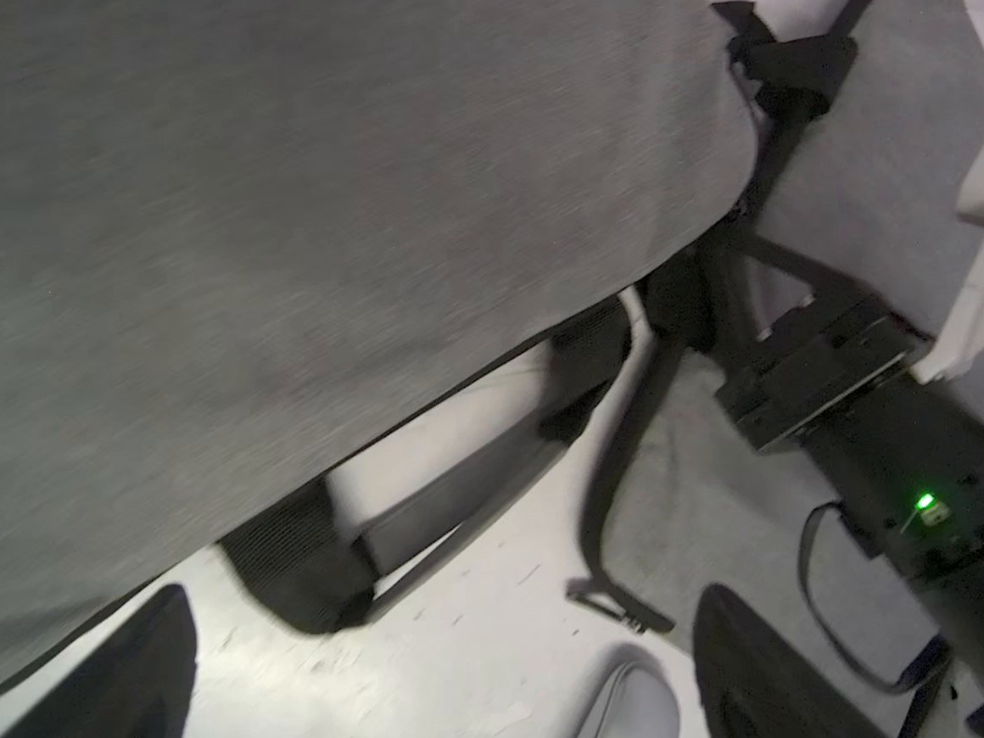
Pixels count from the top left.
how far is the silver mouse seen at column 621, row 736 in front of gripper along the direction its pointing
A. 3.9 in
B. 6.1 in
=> A
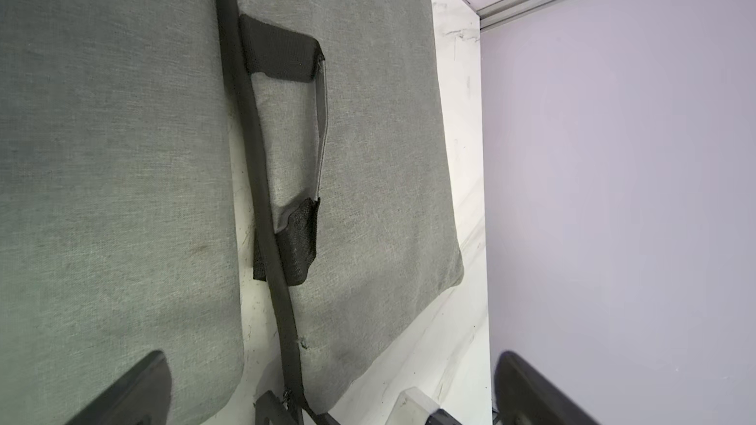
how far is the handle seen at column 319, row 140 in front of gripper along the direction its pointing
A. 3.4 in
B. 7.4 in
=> B
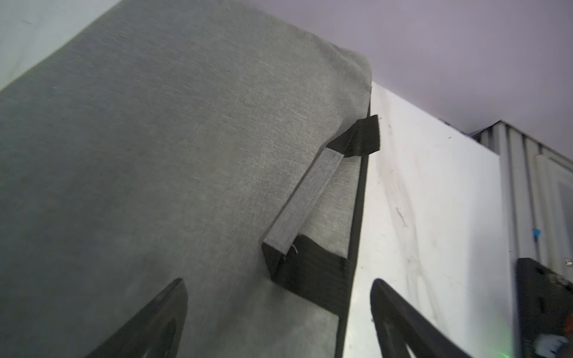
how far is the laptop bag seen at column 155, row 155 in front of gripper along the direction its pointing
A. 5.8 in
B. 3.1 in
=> B
